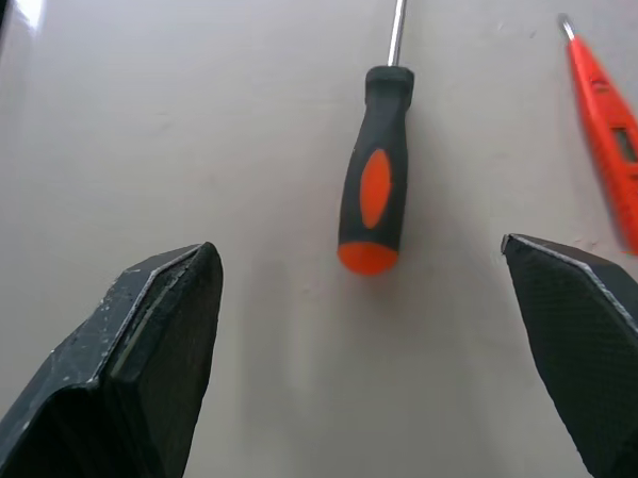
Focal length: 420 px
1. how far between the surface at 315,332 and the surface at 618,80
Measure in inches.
Just about 6.6 in.
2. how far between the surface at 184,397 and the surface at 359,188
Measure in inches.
Just about 4.1 in.
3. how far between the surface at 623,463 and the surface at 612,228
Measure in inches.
Just about 4.8 in.
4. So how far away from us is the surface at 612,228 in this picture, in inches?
Its depth is about 6.2 in.
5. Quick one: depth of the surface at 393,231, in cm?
Approximately 15.2 cm.
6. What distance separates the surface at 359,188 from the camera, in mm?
Depth: 158 mm.
